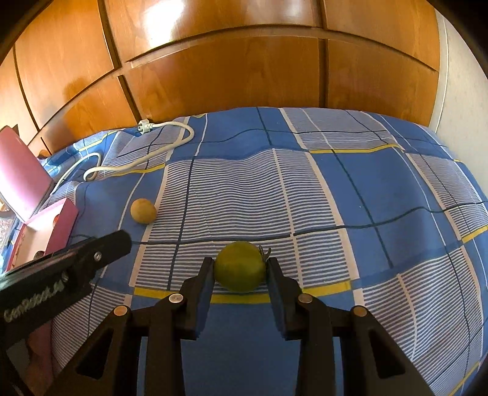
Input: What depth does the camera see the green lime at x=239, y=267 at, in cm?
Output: Approx. 10.4 cm.
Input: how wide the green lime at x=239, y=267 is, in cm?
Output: Approx. 3.1 cm.
